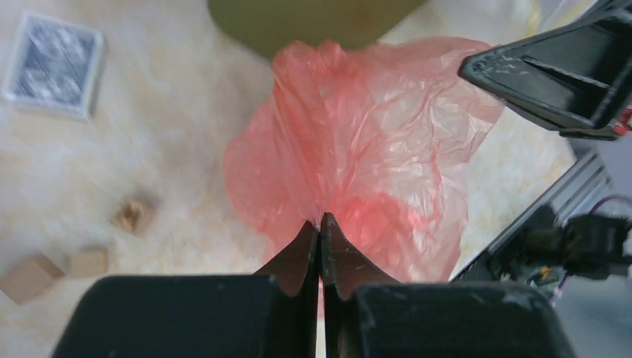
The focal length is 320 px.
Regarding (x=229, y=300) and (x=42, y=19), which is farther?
(x=42, y=19)

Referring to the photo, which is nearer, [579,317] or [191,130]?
[191,130]

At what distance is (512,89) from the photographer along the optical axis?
0.639 feet

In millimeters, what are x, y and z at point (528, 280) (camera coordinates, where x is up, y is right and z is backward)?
(-170, 347, -534)

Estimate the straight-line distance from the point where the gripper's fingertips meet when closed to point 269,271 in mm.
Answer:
68

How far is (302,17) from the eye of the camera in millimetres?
313

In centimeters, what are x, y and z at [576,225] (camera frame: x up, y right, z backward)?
(-6.6, 36.4, -45.4)

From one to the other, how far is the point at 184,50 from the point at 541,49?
14.15 inches

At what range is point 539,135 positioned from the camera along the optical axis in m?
0.622

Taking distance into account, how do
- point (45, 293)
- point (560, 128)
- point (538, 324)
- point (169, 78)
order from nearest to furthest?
point (538, 324) → point (560, 128) → point (45, 293) → point (169, 78)

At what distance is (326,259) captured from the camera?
0.093m

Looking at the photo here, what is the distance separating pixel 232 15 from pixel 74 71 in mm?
169

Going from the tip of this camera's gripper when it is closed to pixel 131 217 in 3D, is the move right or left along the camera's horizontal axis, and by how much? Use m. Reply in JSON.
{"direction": "left", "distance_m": 0.183}

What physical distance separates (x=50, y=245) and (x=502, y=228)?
0.614 m

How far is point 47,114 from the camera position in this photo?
0.318m

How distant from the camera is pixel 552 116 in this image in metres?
0.201

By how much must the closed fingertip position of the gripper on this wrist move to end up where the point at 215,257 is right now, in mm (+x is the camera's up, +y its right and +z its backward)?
(-69, -118, -211)

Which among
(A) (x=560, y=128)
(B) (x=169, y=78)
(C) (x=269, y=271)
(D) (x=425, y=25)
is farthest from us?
(D) (x=425, y=25)

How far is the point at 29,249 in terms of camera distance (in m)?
0.297

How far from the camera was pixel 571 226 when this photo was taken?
460 mm

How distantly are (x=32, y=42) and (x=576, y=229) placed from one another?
2.254ft

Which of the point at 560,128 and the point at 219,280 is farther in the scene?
the point at 560,128

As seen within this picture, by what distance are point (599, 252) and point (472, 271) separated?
0.161m

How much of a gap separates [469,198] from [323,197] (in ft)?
1.570

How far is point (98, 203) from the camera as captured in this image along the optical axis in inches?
12.74

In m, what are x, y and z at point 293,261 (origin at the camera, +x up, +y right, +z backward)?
(-0.023, -0.008, -0.091)

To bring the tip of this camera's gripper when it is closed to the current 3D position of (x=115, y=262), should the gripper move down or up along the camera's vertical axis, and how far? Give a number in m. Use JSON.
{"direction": "down", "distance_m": 0.065}
